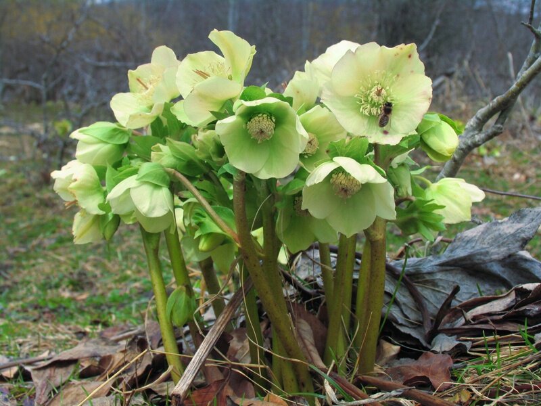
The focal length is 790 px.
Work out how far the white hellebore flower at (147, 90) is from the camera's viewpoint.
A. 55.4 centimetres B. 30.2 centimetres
A.
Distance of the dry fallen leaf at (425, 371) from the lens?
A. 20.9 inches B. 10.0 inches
A.
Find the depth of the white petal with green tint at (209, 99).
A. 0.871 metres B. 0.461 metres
B.
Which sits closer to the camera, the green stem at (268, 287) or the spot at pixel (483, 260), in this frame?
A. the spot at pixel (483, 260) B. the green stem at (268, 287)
B.
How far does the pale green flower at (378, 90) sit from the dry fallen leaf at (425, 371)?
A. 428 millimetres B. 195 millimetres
B.
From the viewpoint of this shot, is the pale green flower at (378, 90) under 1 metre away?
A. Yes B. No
A.
